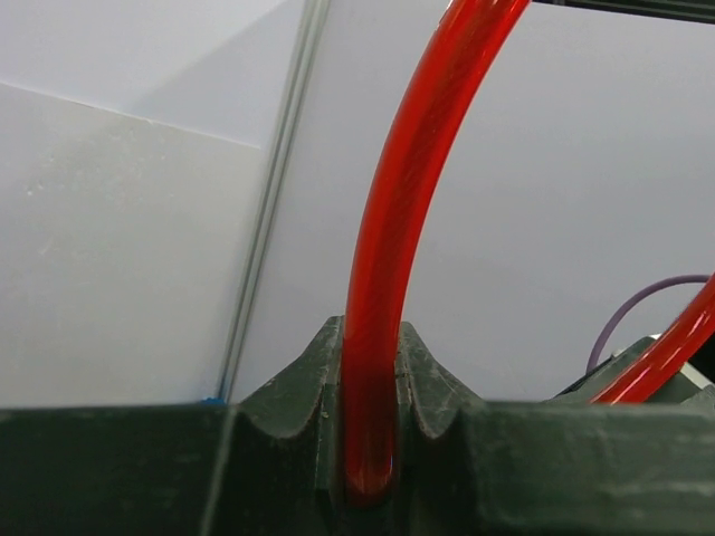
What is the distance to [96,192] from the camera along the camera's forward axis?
69.0 centimetres

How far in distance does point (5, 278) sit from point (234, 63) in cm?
47.6

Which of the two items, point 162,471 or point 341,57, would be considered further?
point 341,57

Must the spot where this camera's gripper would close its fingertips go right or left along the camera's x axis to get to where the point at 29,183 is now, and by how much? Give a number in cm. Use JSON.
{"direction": "left", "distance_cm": 41.1}

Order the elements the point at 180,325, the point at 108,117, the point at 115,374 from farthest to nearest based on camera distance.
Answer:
the point at 180,325, the point at 115,374, the point at 108,117

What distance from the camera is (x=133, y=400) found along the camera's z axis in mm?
878

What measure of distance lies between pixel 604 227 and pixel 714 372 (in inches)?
21.24

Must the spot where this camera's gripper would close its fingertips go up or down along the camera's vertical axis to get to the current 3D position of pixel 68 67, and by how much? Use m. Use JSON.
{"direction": "up", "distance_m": 0.267}

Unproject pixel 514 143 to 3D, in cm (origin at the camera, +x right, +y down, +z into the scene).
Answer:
(26.0, -20.6, 78.8)

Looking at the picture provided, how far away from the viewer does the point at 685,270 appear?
688 mm

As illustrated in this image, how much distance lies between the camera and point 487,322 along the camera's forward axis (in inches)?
32.45

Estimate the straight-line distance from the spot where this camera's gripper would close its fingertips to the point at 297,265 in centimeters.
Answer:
85.3

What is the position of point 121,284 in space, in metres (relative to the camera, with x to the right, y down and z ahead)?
(-0.373, 0.026, 0.775)

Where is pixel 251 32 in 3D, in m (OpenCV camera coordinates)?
(-0.181, -0.405, 0.835)

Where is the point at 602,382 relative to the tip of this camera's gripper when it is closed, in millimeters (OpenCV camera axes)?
(111, 34, 69)

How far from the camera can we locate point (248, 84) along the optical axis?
0.867 metres

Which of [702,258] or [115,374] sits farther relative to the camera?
[115,374]

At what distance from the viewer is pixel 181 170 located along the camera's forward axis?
0.801 m

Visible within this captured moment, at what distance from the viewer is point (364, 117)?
2.977 feet

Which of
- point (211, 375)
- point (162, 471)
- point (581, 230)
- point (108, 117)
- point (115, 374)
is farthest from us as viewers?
point (211, 375)

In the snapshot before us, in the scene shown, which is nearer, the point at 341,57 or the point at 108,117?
the point at 108,117

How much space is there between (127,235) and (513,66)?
2.208 ft

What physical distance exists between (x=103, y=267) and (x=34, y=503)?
2.602 ft

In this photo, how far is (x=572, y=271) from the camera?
29.88 inches

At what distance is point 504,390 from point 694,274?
1.121 ft

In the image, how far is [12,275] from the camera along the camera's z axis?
629 millimetres

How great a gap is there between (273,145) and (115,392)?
0.537 m
